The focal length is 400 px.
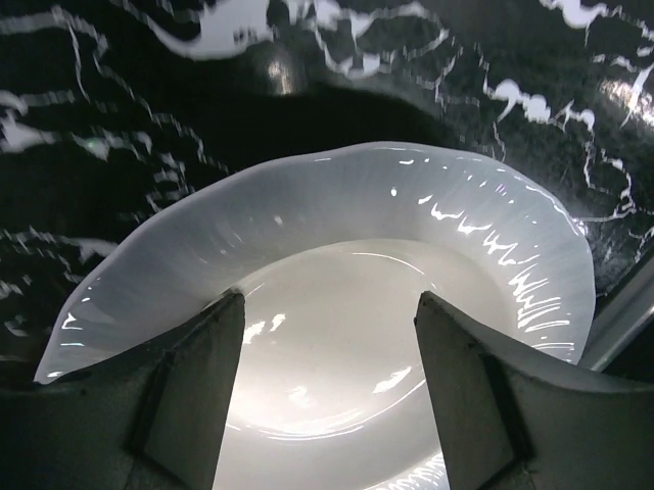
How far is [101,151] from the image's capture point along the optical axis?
12.2 cm

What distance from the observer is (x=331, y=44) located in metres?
0.124

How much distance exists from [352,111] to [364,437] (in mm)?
161

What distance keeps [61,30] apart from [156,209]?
0.056 m

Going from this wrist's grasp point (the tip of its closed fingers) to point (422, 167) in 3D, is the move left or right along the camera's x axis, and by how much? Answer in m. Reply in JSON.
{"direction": "right", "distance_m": 0.029}

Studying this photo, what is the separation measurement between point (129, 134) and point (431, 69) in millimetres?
100

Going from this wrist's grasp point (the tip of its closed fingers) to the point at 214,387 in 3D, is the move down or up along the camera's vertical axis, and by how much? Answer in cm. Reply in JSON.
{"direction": "down", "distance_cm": 2.0}

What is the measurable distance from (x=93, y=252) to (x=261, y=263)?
0.060 meters

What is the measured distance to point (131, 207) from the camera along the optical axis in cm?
13.3

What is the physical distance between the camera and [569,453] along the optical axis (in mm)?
56

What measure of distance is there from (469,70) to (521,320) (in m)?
0.104

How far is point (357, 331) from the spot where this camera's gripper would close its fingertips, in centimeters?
3.8

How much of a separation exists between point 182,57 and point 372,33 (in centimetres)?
5.8

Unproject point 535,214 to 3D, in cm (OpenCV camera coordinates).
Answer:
(7.4, -1.3, 14.4)

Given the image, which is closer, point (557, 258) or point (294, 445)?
point (557, 258)

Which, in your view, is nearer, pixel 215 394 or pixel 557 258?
pixel 215 394

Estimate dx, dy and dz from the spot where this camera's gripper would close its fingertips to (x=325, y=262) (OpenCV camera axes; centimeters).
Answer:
(0.0, -1.4, 0.8)

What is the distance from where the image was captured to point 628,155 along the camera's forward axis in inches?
6.96

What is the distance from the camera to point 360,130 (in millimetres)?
140

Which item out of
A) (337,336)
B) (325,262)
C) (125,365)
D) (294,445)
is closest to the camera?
(125,365)

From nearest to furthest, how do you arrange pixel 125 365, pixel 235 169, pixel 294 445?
pixel 125 365, pixel 235 169, pixel 294 445

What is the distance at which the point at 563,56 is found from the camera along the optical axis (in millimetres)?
145

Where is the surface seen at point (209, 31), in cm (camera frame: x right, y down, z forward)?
(-3.5, -6.3, 11.4)

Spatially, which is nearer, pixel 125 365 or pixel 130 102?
pixel 125 365

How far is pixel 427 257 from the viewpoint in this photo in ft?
0.526

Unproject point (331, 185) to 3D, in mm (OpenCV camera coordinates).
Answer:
(0, -19, 118)

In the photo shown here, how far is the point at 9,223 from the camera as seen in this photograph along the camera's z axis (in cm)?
12.6
